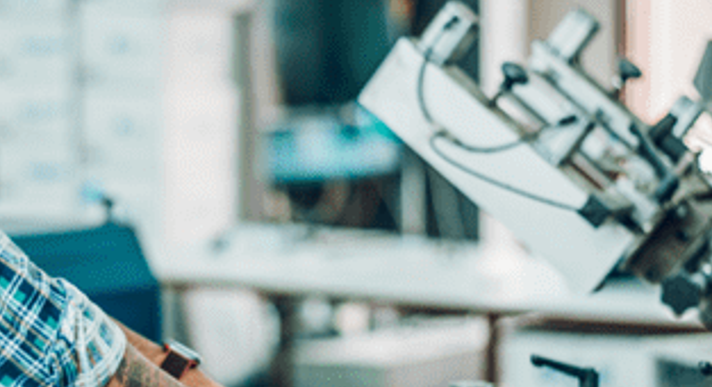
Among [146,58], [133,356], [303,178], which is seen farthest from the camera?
[303,178]

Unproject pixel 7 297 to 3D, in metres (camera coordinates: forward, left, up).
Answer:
(1.01, 0.23, -0.07)

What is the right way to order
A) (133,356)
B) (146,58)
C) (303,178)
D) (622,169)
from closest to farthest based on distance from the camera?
(133,356) < (622,169) < (146,58) < (303,178)

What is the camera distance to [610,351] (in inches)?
123

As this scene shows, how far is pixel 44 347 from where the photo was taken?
1.02 metres

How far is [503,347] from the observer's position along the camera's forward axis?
3.38 meters

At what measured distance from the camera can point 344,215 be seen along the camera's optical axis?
20.1 feet

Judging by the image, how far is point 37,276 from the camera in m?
1.04

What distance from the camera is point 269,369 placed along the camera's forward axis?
424cm

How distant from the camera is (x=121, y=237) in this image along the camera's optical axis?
90.8 inches

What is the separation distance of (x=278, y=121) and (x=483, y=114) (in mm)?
4154

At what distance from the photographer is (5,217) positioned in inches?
94.8

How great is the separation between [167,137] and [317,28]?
1520mm

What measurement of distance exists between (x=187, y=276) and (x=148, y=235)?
1.95ft

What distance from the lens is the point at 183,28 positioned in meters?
4.85

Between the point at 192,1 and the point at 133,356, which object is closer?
the point at 133,356

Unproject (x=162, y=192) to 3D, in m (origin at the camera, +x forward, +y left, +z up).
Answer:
(4.75, 0.61, 0.00)

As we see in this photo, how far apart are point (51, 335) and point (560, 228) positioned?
83 cm

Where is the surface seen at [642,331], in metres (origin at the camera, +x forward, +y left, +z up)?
(3.48, -0.64, -0.31)

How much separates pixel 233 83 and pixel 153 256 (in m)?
0.86

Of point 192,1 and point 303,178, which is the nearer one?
point 192,1

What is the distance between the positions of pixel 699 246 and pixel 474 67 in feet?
14.4
